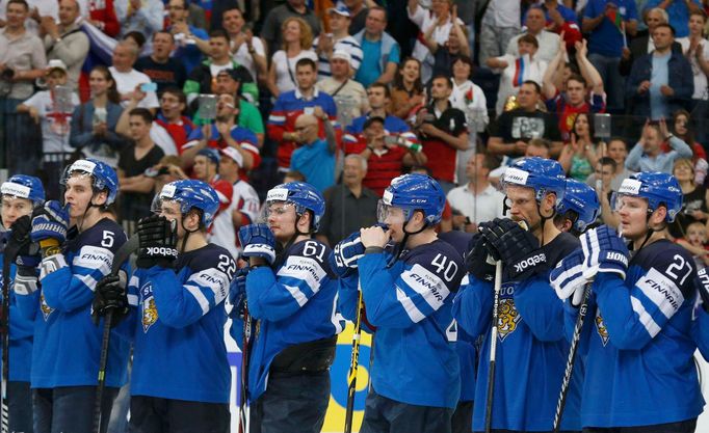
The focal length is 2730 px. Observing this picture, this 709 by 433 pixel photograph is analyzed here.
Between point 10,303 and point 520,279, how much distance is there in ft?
14.5

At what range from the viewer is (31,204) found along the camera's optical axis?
552 inches

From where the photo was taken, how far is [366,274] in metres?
11.7

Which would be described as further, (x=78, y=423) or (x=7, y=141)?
(x=7, y=141)

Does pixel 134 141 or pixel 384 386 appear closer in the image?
pixel 384 386

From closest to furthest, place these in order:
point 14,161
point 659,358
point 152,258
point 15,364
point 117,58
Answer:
1. point 659,358
2. point 152,258
3. point 15,364
4. point 14,161
5. point 117,58

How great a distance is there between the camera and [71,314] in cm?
1280

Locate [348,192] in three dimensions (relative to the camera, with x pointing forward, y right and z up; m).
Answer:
(18.64, -0.04, 0.16)

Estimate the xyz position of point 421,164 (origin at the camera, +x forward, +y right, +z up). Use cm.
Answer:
(1877, 46, 36)

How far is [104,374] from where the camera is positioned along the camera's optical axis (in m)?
12.5

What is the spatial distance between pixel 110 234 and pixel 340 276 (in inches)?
48.7

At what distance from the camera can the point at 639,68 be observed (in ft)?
79.8

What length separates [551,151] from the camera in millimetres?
18812

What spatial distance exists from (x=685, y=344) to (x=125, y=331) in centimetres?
341

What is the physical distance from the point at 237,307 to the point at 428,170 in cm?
587

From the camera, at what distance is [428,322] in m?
11.8

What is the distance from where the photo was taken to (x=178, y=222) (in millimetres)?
12711

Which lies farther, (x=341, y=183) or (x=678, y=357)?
(x=341, y=183)

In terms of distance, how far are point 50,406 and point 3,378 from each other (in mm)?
1047

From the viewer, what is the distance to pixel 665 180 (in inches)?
419

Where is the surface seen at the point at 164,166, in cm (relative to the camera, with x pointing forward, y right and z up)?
(1866, -130, 34)

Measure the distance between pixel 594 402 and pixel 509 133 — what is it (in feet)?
27.9

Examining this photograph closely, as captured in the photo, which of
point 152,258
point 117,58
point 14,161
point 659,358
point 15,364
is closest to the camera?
point 659,358
